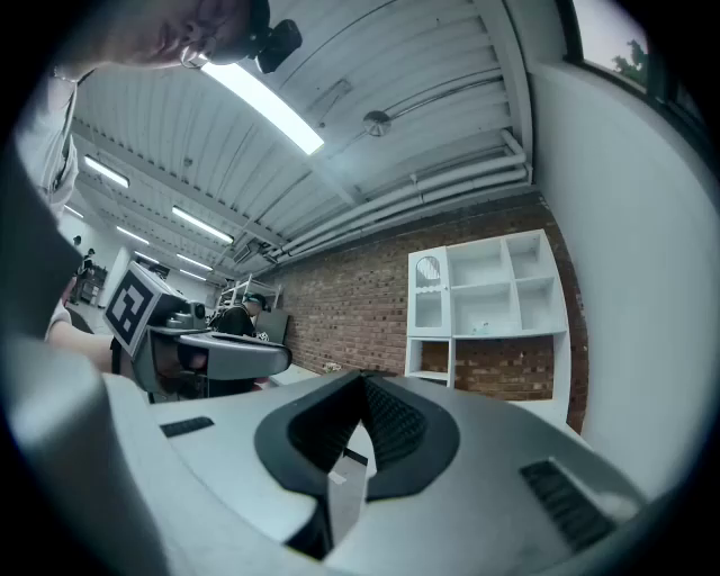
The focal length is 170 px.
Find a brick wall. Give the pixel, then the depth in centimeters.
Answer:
[349,320], 189.7 centimeters

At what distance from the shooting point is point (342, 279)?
220.0 cm

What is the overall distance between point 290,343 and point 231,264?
3840 mm

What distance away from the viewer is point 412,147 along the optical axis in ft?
4.46

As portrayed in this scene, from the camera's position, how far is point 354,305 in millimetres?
1922

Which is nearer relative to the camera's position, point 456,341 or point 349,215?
point 456,341

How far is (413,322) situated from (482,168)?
1346 mm

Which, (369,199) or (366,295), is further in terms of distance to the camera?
(369,199)

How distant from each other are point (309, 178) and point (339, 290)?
1.46 meters

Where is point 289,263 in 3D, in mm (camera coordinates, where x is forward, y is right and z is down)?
(3317, -1468, -463)

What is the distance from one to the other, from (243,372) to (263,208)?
3.01 metres

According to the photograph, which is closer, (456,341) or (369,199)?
(456,341)

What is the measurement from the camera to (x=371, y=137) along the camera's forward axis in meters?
1.33

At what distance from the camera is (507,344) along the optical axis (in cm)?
95.3

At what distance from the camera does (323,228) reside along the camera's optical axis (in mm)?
2118

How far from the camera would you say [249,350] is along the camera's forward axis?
0.13 meters

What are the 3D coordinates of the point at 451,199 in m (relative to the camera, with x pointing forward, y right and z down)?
(1.439, 0.880, -0.845)

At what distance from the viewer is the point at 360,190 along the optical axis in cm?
196.4
